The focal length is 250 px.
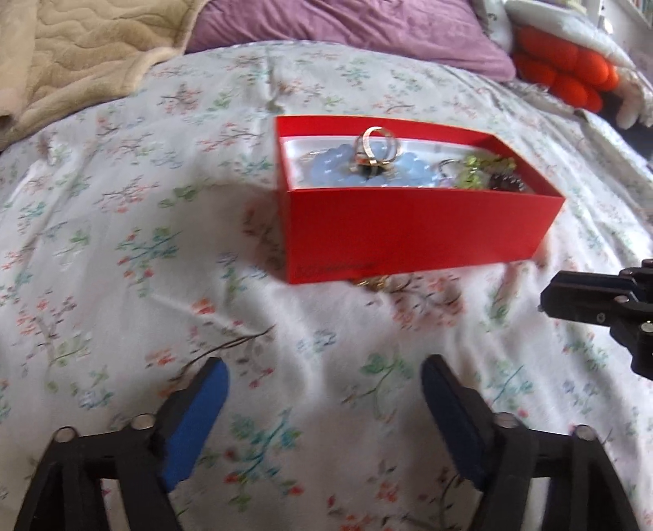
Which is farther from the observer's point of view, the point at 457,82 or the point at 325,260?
the point at 457,82

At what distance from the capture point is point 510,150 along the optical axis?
189 millimetres

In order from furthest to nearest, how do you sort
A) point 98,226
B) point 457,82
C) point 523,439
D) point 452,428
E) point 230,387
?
point 457,82 > point 98,226 > point 230,387 > point 452,428 > point 523,439

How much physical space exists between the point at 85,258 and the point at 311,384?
0.164 metres

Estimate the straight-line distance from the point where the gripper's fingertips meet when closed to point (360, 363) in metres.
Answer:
0.016

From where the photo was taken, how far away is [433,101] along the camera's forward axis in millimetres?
350

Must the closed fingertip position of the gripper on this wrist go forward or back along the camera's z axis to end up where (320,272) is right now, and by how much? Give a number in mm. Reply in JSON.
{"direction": "forward", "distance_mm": 23}

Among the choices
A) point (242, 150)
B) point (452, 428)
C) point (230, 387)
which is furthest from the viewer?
point (242, 150)

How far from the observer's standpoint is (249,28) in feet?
1.448

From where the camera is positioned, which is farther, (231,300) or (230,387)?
(231,300)

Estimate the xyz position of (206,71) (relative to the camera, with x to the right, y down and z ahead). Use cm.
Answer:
(-16.6, -27.9, 31.8)

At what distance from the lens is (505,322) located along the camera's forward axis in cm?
15.3

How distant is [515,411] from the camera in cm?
11.6

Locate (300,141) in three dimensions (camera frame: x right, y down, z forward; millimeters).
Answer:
(-17, -85, 179)

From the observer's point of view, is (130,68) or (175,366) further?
(130,68)

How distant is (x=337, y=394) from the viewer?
121mm

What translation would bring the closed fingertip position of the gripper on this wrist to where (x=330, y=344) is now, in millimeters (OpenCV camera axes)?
(2, -2, 7)

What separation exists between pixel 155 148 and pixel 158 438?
25.8 cm

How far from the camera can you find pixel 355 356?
0.134 meters

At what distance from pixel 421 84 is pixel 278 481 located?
475 mm

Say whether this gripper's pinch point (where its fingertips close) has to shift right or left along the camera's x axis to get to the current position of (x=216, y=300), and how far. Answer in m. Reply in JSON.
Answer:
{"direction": "left", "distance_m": 0.053}

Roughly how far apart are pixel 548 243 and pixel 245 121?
0.297m

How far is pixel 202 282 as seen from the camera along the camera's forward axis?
0.466 feet

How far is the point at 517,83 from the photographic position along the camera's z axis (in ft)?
1.812

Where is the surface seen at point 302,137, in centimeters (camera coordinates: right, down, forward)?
(-1.6, -9.0, 18.1)

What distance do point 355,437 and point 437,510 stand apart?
49 mm

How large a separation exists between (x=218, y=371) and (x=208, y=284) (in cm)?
5.4
